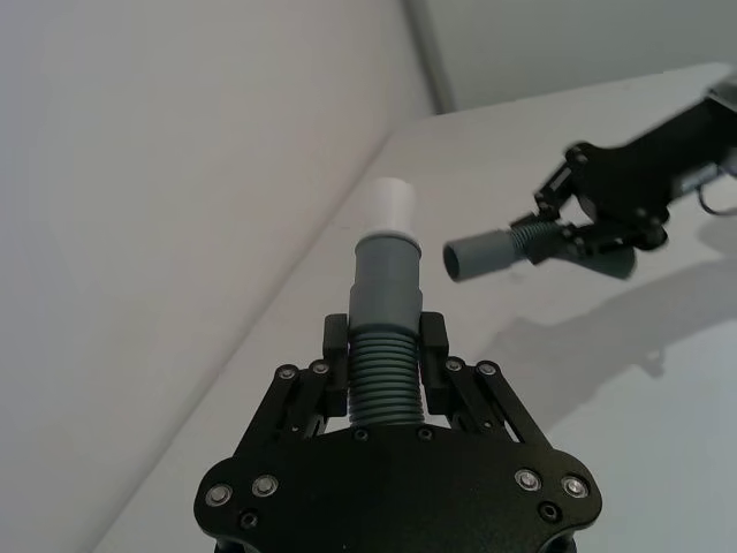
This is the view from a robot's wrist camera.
How far into the scene is the spot at pixel (709, 410), counting from the camera? (in m) A rough figure will do. Answer in JSON.
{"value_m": 0.26}
The spot at pixel (129, 326) — depth? (in m) A rough figure will do. Answer in JSON.
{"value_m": 0.39}
Work out whether the spot at pixel (446, 510) or the spot at pixel (92, 245) is the more distant one. Answer in JSON.
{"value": "spot at pixel (92, 245)"}
the spot at pixel (131, 477) further than 0.67 m from cam
Answer in JSON.
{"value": false}
